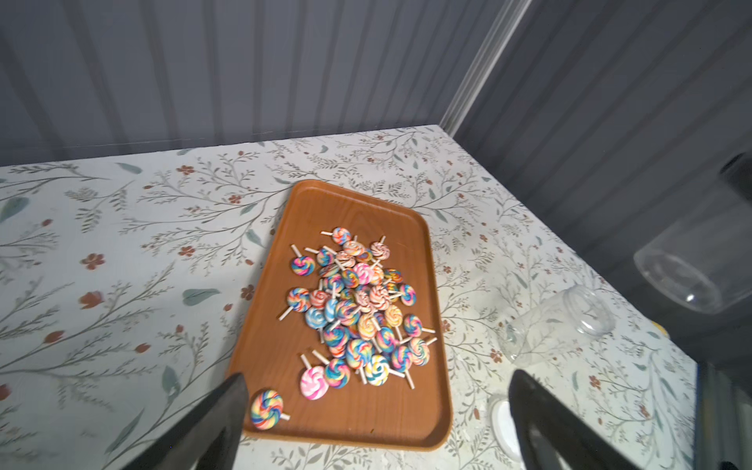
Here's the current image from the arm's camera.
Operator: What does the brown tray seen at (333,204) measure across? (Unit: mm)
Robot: 226 mm
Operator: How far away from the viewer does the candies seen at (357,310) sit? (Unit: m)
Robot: 0.291 m
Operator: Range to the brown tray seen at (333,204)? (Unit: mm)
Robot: 402 mm
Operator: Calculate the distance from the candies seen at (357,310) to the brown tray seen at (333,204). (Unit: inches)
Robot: 6.7 in
